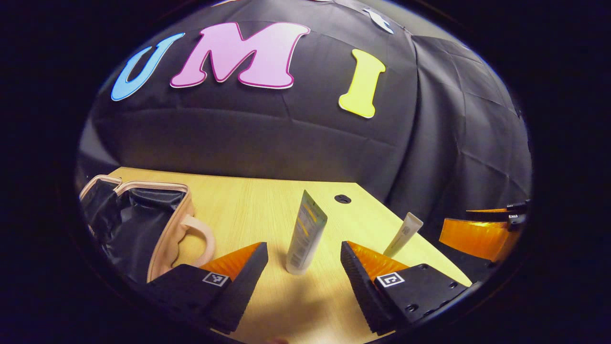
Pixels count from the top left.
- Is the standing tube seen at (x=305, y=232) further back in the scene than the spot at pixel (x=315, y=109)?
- No
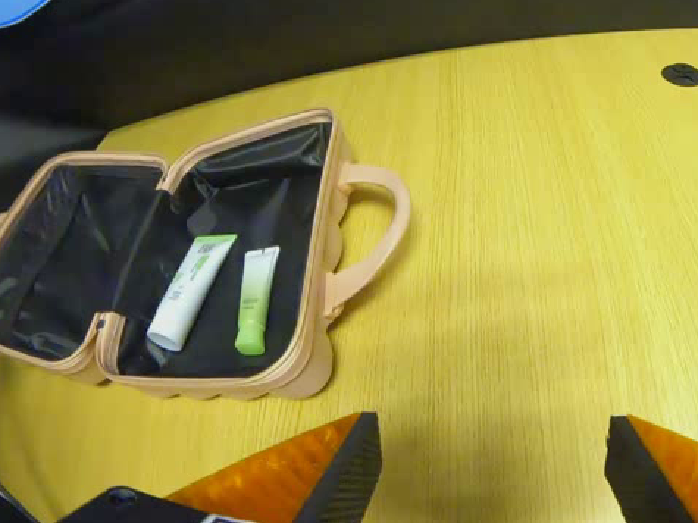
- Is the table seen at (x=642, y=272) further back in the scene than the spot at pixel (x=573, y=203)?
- No
